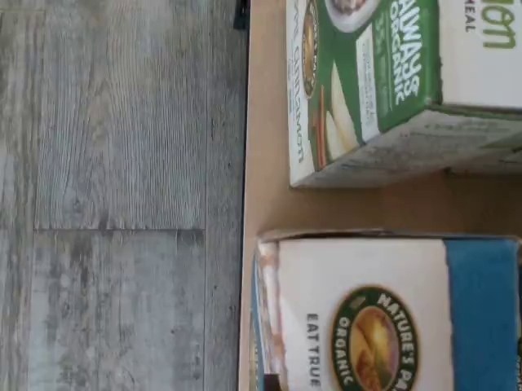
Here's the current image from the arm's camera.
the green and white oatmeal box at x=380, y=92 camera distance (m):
0.159
